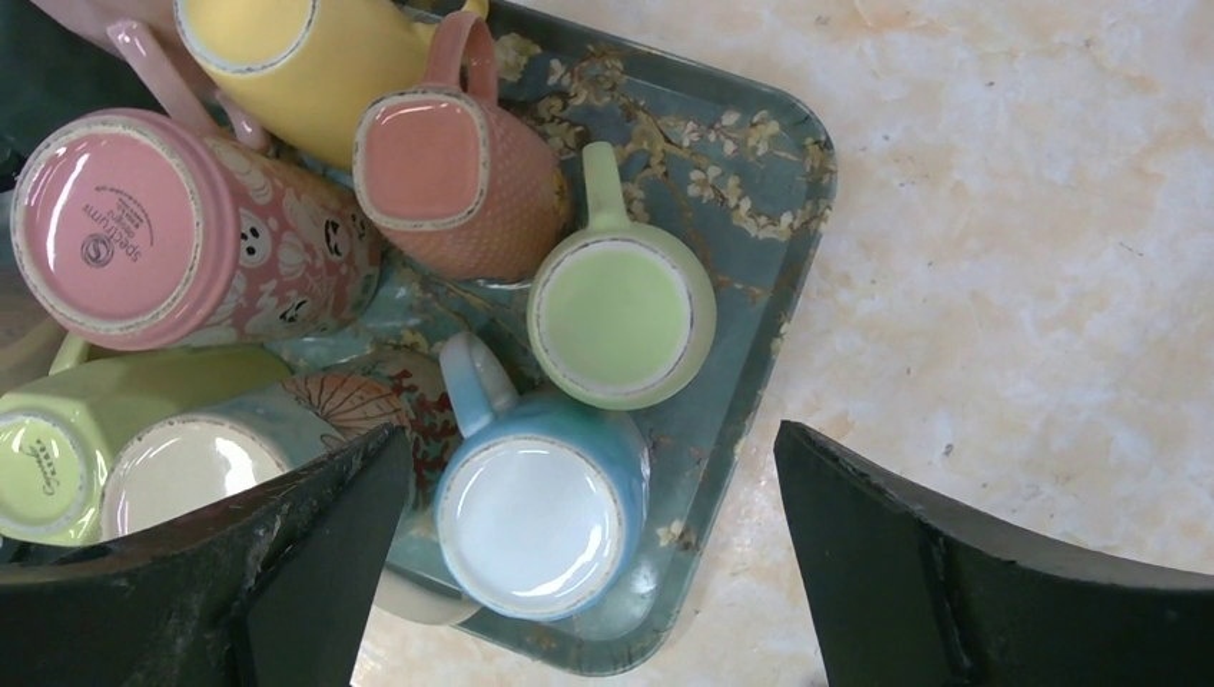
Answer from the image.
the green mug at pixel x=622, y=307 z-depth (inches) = 8.5
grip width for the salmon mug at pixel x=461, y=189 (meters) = 0.068
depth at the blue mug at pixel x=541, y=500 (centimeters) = 23.4
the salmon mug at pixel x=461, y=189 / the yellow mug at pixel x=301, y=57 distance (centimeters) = 7.8
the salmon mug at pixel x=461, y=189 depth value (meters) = 0.215
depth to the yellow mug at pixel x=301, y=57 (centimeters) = 22.1
